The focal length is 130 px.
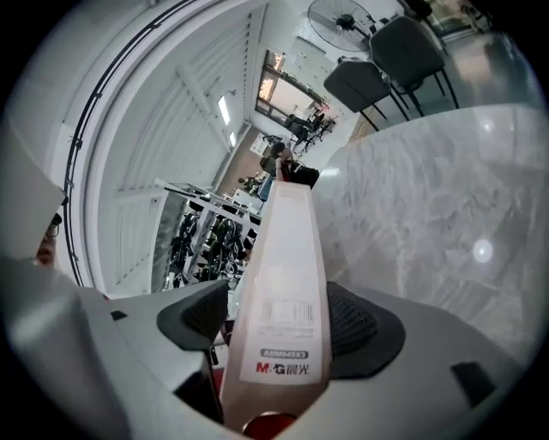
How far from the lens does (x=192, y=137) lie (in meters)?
2.128

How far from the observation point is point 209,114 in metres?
2.154

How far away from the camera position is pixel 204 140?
2595mm

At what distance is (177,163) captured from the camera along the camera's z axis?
2137mm

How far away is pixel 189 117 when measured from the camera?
167.2 cm

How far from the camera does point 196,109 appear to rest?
1717mm

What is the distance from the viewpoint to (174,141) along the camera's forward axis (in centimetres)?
170.0

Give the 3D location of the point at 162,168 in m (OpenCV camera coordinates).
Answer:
(-2.049, -0.899, 1.771)

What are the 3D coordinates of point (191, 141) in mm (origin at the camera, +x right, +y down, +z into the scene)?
(-1779, -1598, 2163)

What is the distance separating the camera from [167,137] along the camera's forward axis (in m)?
1.503

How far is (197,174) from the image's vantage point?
124.25 inches
